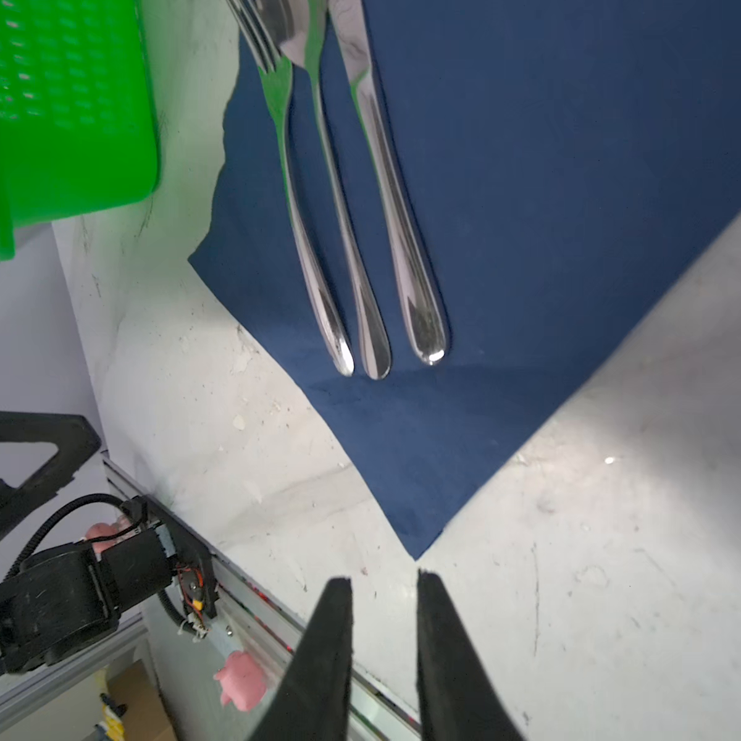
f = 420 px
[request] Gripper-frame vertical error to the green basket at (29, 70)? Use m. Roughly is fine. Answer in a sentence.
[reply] The vertical component of the green basket at (29, 70)'s offset from the gripper axis, in the wrist image, is 0.12 m up.
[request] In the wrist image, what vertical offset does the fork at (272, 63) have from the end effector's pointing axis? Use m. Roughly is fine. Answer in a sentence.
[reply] The up/down offset of the fork at (272, 63) from the tool axis, in the end effector's frame, is 0.11 m up.
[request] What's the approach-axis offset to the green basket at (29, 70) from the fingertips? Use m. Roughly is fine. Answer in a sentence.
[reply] In the gripper's forward direction, the gap from the tips to the green basket at (29, 70) measures 0.20 m.
